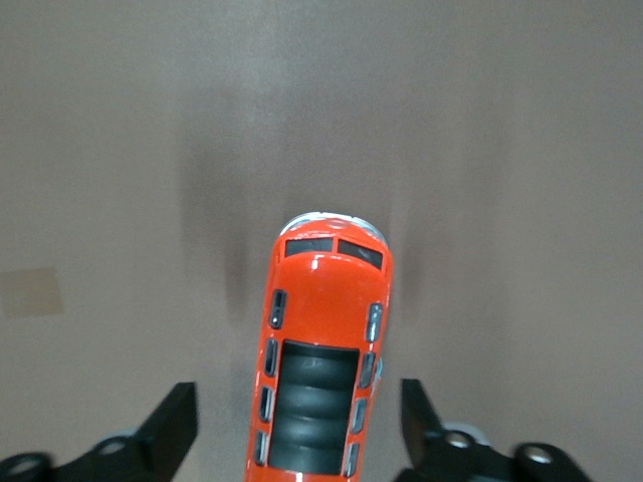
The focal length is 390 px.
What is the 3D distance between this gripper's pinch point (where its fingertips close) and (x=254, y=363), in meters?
0.036

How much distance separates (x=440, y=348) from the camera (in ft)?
0.625

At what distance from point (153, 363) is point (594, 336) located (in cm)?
21.8

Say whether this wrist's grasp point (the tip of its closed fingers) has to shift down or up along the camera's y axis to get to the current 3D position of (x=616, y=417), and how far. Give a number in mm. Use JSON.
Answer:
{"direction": "down", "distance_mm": 25}

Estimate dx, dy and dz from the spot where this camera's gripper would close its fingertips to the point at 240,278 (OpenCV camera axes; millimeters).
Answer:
(-30, -46, 21)

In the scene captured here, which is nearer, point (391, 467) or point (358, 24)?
point (358, 24)

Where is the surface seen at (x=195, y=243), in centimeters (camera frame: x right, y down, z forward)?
(-6.1, -0.1, 18.3)

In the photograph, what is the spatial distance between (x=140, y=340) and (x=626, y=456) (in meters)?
0.253

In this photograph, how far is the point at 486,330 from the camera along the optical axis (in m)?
0.190

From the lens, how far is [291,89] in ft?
0.573

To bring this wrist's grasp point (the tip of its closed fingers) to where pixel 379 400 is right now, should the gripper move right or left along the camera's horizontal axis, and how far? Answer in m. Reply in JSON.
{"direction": "right", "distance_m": 0.038}

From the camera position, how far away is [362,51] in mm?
173

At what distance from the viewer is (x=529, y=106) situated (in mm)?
176

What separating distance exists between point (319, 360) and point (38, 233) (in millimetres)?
149

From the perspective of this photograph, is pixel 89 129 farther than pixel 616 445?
No

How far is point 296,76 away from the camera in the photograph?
0.174 m

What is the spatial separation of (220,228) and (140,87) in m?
0.072

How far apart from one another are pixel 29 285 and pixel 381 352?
6.82 inches

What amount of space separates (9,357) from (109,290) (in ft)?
0.202

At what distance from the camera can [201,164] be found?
0.179 m

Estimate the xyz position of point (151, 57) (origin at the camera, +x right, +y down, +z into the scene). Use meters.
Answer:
(-0.077, -0.084, 0.173)

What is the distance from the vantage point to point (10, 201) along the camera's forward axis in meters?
0.181

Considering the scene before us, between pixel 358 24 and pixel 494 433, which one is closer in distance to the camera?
pixel 358 24

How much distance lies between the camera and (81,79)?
0.174m

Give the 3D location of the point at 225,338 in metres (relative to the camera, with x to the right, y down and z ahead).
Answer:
(-0.048, 0.046, 0.190)
